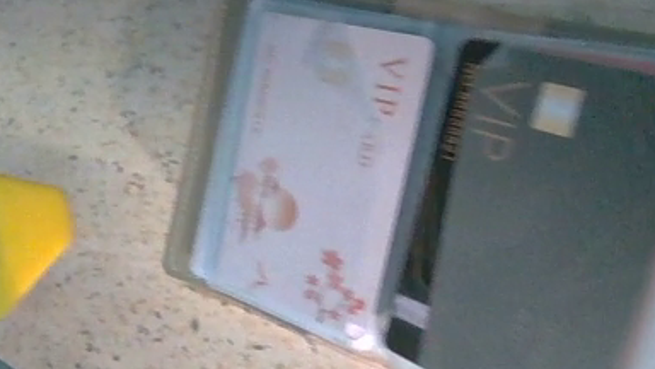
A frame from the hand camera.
Operator: If the dark VIP card at (565, 152) drifted to the right in the image and the pale VIP card at (335, 96) didn't move, would the two get closer horizontally?
Robot: No
Operator: If the picture were rotated 90 degrees to the left, would the pale VIP card at (335, 96) sit below or above the dark VIP card at (565, 152)?
Robot: Below
